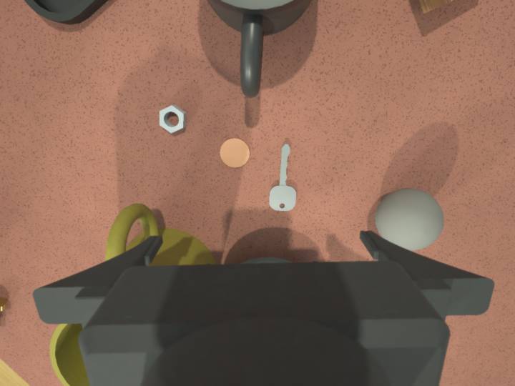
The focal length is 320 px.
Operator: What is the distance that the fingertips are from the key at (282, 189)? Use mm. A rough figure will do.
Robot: 80
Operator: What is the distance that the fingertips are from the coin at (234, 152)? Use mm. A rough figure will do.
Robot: 86
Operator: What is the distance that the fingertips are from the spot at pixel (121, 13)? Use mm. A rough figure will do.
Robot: 167
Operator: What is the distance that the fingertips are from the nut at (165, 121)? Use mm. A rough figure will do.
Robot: 111
